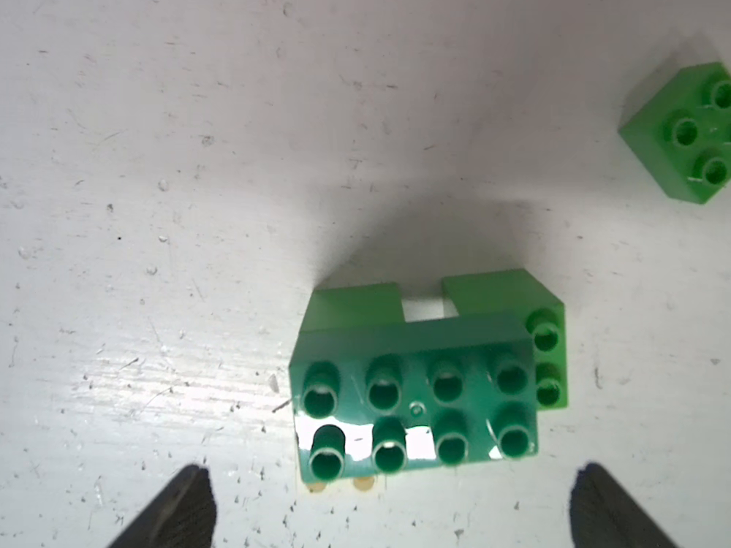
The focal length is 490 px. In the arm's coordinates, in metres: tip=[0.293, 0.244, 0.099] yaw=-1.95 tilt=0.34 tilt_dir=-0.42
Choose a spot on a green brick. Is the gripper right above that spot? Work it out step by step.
Green brick: at (409, 396)
Going straight down, the gripper lands at: (395, 416)
Gap right in the image ≈ 0.003 m
Gap up in the image ≈ 0.003 m
Image right, in the arm's axes = (cos(yaw), sin(yaw)) = (cos(-1.95), sin(-1.95)) = (-0.370, -0.929)
Image up, in the arm's axes = (-sin(yaw), cos(yaw)) = (0.929, -0.370)
Move = gap right × image right + gap up × image up = 0.003 × (-0.370, -0.929) + 0.003 × (0.929, -0.370) = (0.002, -0.004) m
Goal = tip + move = (0.293, 0.244) + (0.002, -0.004) = (0.295, 0.240) m
Length of the move = √(0.002² + (-0.004)²) = 0.004 m
Lined up (within 0.02 m)? 0.004 < 0.02, so yes
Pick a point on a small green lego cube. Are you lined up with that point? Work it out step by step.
Small green lego cube: at (697, 131)
Going straight down, the gripper lands at: (395, 416)
Gap right in the image ≈ 0.097 m
Gap up in the image ≈ 0.065 m
Image right, in the arm's axes = (cos(yaw), sin(yaw)) = (cos(-1.95), sin(-1.95)) = (-0.370, -0.929)
Image up, in the arm's axes = (-sin(yaw), cos(yaw)) = (0.929, -0.370)
Move = gap right × image right + gap up × image up = 0.097 × (-0.370, -0.929) + 0.065 × (0.929, -0.370) = (0.024, -0.114) m
Goal = tip + move = (0.293, 0.244) + (0.024, -0.114) = (0.317, 0.130) m
Length of the move = √(0.024² + (-0.114)²) = 0.116 m
Lined up (within 0.02 m)? 0.116 ≥ 0.02, so no
